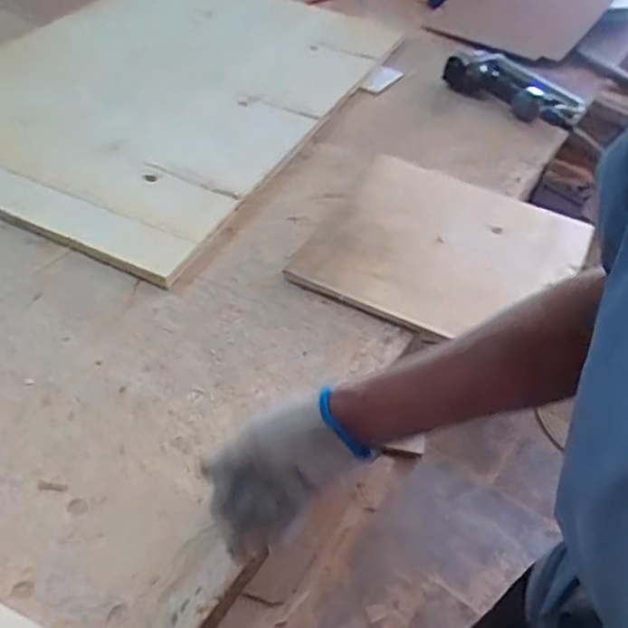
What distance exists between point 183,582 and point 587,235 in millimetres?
693

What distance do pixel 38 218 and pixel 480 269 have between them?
60.7cm

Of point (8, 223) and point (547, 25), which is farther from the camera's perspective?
point (547, 25)

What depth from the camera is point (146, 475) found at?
2.036 ft

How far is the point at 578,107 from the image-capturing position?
116.5 centimetres

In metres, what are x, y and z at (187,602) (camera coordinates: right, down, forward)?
(-0.106, 0.242, 0.540)

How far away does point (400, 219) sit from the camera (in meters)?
0.913

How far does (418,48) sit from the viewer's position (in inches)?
48.17

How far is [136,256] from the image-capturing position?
3.290 ft

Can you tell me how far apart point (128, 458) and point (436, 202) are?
569 mm

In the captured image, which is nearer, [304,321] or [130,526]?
[130,526]

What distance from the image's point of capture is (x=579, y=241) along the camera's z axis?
0.896 meters

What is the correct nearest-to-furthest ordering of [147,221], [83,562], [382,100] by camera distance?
1. [83,562]
2. [147,221]
3. [382,100]

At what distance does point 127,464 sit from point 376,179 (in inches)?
22.01

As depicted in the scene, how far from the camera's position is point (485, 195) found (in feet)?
3.185

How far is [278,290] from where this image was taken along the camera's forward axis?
2.598 ft

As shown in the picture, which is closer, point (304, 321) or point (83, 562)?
point (83, 562)

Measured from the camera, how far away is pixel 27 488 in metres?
0.597

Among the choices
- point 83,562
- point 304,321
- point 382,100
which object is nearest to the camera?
point 83,562

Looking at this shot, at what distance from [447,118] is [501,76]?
0.160 m

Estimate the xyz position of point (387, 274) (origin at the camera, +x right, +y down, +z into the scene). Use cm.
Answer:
(9.5, -5.1, 83.2)

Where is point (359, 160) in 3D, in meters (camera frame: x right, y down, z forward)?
(0.070, -0.236, 0.992)

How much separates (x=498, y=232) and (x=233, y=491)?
0.549 m
